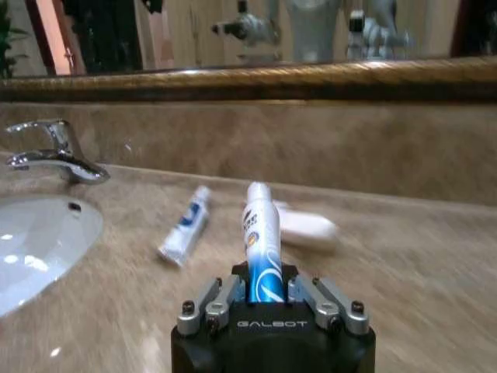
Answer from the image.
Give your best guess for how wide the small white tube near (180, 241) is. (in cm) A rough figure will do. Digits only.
4
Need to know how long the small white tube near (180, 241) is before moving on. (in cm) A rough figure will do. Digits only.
14
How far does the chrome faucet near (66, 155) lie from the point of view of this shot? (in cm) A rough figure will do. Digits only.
58
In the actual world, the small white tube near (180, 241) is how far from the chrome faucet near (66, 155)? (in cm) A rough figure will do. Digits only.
38
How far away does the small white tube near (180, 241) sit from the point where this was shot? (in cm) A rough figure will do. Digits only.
40
